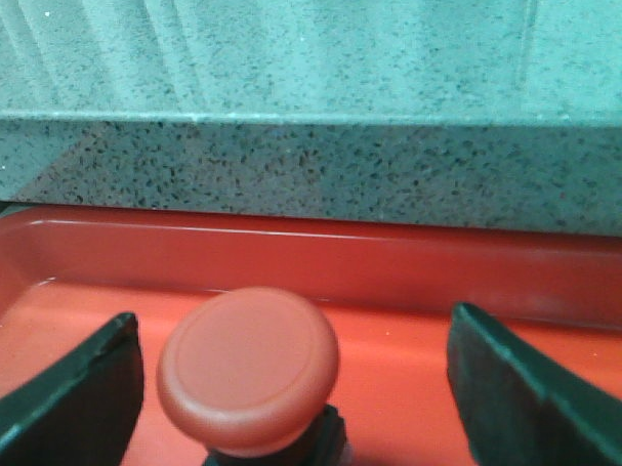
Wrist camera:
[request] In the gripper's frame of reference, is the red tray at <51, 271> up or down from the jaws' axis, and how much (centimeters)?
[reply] 4cm down
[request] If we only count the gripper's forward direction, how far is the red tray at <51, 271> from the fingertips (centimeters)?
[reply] About 12cm
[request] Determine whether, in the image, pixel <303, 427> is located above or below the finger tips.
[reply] Below
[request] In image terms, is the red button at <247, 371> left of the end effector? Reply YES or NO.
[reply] YES
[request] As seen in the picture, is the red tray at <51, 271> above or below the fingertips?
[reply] Above
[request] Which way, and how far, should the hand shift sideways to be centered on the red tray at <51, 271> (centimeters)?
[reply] 12cm to the left
